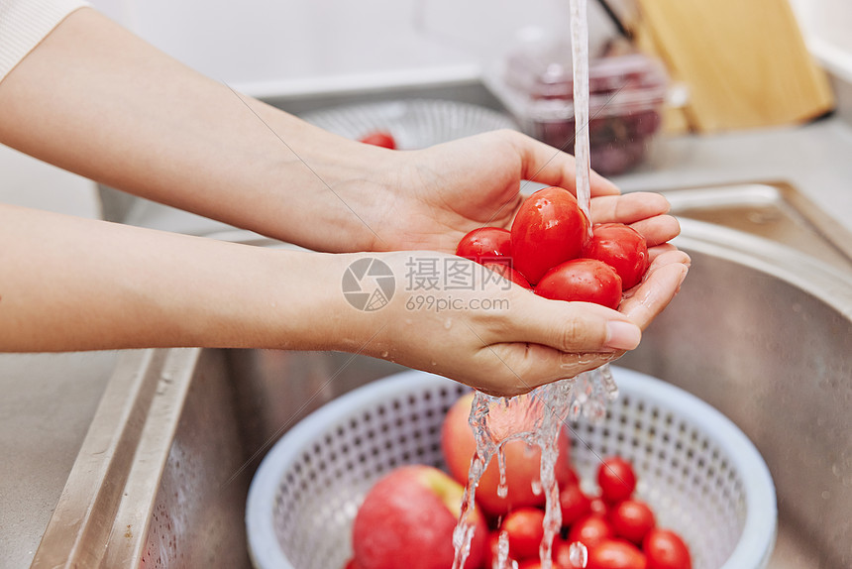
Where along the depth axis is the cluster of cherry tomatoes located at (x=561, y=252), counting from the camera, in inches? 19.9 inches
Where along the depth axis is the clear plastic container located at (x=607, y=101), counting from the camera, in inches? 29.8 inches
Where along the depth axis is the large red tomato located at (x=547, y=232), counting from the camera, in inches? 19.6 inches
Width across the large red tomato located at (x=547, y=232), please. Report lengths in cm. 3.7 centimeters
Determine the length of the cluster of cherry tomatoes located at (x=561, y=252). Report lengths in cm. 9.3 centimeters
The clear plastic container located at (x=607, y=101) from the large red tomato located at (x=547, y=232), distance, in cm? 29.0 centimeters
